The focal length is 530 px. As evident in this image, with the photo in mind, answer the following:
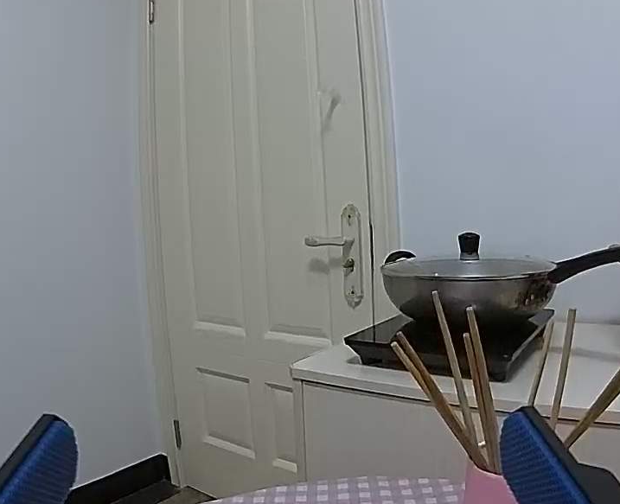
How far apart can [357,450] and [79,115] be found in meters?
1.417

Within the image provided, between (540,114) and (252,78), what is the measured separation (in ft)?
2.689

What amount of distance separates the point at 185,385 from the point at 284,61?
1.114 metres

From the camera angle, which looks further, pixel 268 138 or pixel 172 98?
pixel 172 98

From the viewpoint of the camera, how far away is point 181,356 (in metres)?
1.784

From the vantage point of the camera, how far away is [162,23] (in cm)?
169.5

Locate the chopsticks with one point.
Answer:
(459, 387)

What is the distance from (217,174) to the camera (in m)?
1.599

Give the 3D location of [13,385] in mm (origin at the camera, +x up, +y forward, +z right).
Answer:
(-414, 1442, -917)

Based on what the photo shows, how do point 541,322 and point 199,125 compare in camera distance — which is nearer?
point 541,322

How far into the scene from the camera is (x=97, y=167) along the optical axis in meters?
1.694

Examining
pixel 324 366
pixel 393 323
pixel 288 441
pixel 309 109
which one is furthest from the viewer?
pixel 288 441

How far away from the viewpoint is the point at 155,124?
174.9 cm

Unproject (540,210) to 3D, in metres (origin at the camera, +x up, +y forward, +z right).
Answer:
(0.089, 1.054, 0.484)

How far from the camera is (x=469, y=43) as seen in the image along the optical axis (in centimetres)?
110.3

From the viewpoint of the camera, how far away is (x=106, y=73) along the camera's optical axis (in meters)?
1.710

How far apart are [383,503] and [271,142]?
1111mm

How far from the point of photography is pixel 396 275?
2.854 ft
